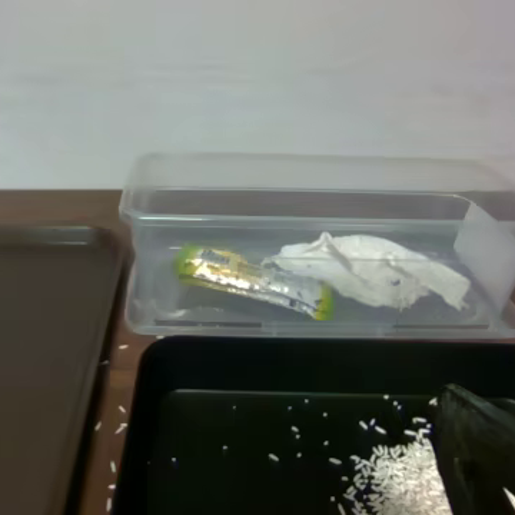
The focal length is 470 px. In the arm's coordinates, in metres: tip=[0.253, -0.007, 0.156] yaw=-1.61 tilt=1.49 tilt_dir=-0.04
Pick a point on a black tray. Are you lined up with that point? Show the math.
Black tray: at (203, 374)
Where the gripper would land if it went straight down: below the image
Offset right in the image ≈ -0.001 m
Offset up in the image ≈ 0.167 m
Image right, in the arm's axes = (cos(yaw), sin(yaw)) = (cos(-1.61), sin(-1.61)) = (-0.039, -0.999)
Image up, in the arm's axes = (-sin(yaw), cos(yaw)) = (0.999, -0.039)
Move = offset right × image right + offset up × image up = -0.001 × (-0.039, -0.999) + 0.167 × (0.999, -0.039) = (0.167, -0.006) m
New position = tip + move = (0.253, -0.007) + (0.167, -0.006) = (0.420, -0.013) m
Distance to move = √(0.167² + (-0.006)²) = 0.167 m
Lined up (within 0.02 m)? 0.167 ≥ 0.02, so no
